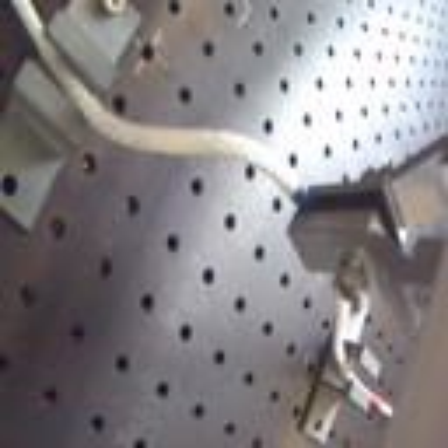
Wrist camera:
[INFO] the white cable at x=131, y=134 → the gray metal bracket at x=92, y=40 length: 0.049 m
